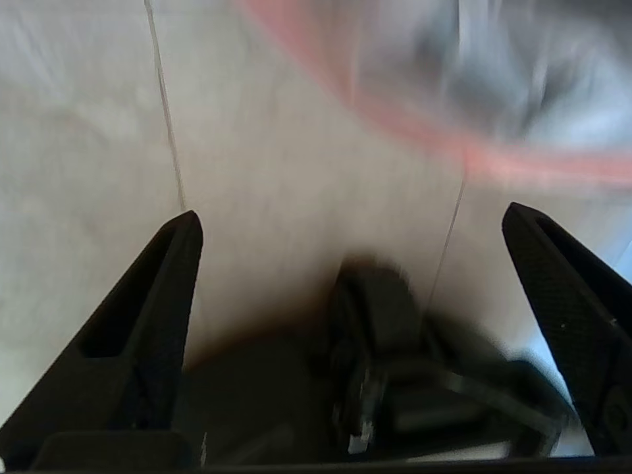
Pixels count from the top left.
Depth reading at the surface at x=370, y=412? Answer in a sentence.
=> Its depth is about 32.3 cm.
How far is the surface at x=447, y=153 from me, looking through this camera? Answer in a sentence.
=> I'd estimate 46.6 cm.
Estimate depth: the surface at x=224, y=53. Tell me briefly.
=> 34.9 cm or so.
how about the surface at x=465, y=393, is it farther than 50 cm from the camera
True or false?
=> False.
